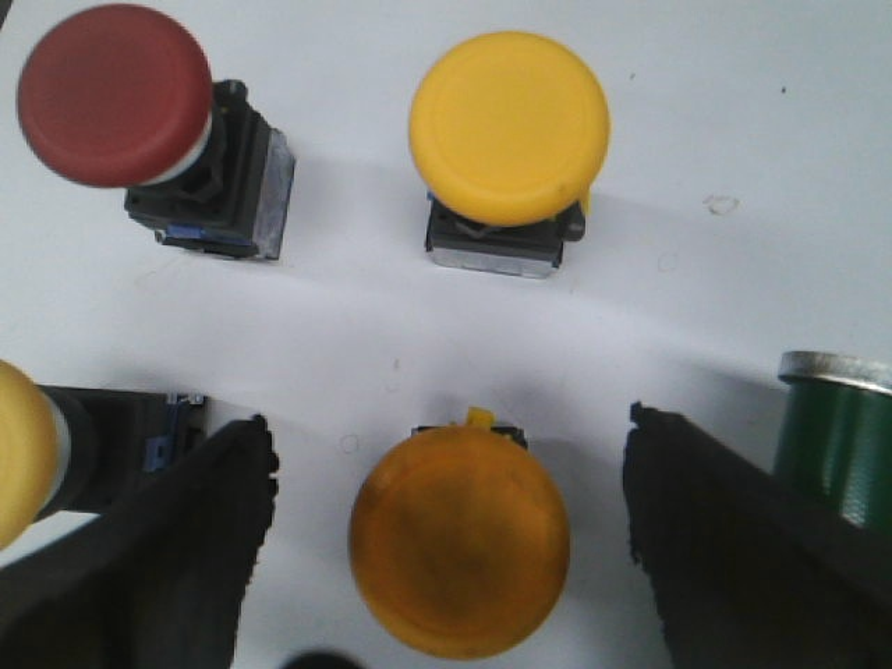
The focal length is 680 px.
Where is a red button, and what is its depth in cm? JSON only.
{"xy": [116, 80], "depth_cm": 13.4}
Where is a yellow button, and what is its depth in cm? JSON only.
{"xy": [509, 121], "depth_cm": 12.9}
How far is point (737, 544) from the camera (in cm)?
8.4
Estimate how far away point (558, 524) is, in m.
0.12
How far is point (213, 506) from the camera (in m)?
0.09
